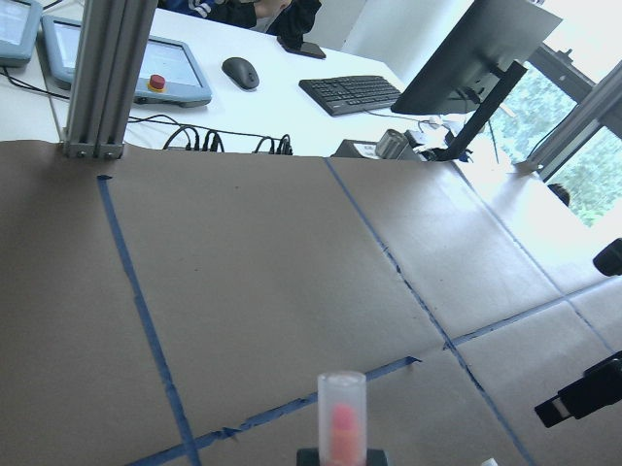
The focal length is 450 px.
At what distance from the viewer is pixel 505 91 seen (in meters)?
1.127

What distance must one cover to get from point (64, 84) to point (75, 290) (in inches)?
19.97

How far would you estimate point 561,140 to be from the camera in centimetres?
123.2

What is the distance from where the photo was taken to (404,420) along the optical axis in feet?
1.706

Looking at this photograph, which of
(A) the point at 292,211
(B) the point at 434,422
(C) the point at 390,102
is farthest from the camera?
(C) the point at 390,102

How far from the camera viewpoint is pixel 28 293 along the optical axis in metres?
0.423

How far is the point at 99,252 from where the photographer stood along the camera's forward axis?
487mm

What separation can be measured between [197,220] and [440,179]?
0.622m

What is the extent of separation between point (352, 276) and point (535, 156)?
90.5cm

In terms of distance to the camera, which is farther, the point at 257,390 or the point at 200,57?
the point at 200,57

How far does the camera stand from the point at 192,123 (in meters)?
0.901

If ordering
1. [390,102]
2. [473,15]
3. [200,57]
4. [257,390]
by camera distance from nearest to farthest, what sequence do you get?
[257,390]
[473,15]
[200,57]
[390,102]

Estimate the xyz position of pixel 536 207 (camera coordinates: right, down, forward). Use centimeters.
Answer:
(58.4, -7.3, 117.0)

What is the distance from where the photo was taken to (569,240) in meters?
1.117

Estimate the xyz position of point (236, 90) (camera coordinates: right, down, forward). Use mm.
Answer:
(-177, -343, 1070)

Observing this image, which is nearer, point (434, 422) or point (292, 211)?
point (434, 422)

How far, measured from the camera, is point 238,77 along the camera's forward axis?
42.90 inches

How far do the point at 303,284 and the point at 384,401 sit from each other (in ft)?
0.570

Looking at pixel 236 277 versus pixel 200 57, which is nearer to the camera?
pixel 236 277

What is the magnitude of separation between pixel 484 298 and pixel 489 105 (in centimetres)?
60.7

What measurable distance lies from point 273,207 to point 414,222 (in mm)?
293

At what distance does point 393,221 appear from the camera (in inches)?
31.58

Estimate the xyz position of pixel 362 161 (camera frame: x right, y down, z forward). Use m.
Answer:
(0.101, -0.148, 0.902)
